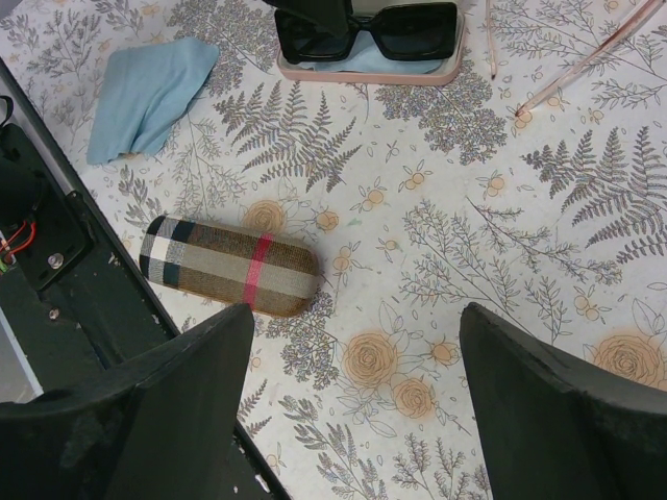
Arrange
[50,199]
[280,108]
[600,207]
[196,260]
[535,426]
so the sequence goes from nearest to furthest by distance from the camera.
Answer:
[535,426] < [600,207] < [196,260] < [280,108] < [50,199]

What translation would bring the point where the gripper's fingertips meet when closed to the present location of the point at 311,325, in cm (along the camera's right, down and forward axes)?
(-2.4, 3.9, 20.3)

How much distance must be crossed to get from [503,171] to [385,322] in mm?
147

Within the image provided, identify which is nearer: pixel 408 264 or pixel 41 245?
pixel 408 264

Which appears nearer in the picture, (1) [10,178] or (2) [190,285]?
(2) [190,285]

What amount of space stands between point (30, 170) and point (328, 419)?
15.45 inches

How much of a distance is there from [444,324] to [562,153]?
0.156m

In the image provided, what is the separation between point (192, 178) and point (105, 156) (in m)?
0.105

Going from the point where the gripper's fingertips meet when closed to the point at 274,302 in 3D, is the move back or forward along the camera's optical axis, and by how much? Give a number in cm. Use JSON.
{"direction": "forward", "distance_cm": 18.4}

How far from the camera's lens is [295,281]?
33.0cm

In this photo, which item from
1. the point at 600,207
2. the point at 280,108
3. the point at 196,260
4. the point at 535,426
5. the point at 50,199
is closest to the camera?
the point at 535,426

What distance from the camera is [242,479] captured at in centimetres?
33.4

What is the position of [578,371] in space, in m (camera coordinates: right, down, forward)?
(0.048, 0.024, 0.085)

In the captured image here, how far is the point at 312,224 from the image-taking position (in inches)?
14.78

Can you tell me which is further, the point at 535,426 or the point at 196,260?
the point at 196,260

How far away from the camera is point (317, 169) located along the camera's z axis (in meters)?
0.388

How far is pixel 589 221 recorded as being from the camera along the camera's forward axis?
1.022 ft

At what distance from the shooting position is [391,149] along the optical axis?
0.372 metres

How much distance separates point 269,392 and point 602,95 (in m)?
0.342

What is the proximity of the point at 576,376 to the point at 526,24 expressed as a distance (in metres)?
0.373

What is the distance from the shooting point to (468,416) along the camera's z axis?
0.302 meters

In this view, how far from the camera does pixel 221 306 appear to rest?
379 millimetres

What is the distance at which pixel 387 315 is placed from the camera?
337mm

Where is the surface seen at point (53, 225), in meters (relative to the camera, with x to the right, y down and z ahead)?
(-0.268, -0.023, 0.444)

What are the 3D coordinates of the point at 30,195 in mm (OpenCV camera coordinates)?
(-289, -52, 444)

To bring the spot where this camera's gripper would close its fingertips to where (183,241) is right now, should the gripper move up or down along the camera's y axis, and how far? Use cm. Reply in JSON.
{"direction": "up", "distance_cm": 2.7}

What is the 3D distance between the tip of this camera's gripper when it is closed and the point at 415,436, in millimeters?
200
